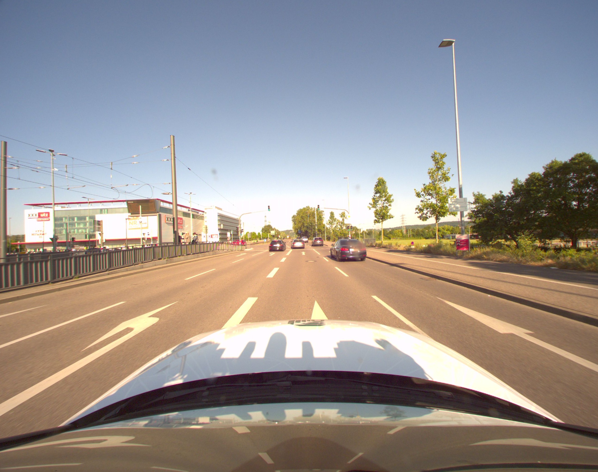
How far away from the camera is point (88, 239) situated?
47055 mm

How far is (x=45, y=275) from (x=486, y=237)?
5137cm

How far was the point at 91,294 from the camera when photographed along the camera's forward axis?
6.56 meters

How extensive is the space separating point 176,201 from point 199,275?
28.1 feet

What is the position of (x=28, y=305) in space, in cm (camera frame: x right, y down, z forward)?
(-688, 174, 560)

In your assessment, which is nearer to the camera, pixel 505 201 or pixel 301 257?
pixel 301 257

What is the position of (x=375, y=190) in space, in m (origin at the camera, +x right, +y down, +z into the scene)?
(9.22, -5.55, 28.60)

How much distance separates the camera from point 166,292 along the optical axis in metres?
6.61

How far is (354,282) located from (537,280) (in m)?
5.02

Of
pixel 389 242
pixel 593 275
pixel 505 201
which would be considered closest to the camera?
pixel 593 275

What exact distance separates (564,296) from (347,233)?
4638 centimetres

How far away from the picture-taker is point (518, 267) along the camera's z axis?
27.1 feet

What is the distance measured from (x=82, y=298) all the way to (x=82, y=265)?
324 cm

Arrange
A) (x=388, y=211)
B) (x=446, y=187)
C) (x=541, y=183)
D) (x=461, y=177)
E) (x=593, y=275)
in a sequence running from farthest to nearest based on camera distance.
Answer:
(x=541, y=183) → (x=388, y=211) → (x=446, y=187) → (x=461, y=177) → (x=593, y=275)

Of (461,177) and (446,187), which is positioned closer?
(461,177)

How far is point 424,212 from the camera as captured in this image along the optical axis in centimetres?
1790

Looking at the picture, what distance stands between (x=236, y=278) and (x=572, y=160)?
4718 cm

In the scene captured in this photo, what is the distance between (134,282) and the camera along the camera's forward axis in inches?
327

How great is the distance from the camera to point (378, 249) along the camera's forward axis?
21.7m

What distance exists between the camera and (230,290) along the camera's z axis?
21.9ft

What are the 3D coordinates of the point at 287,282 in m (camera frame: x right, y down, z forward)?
(-0.55, 1.65, 7.83)

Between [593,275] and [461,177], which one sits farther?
[461,177]

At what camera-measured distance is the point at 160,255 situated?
13.1 metres
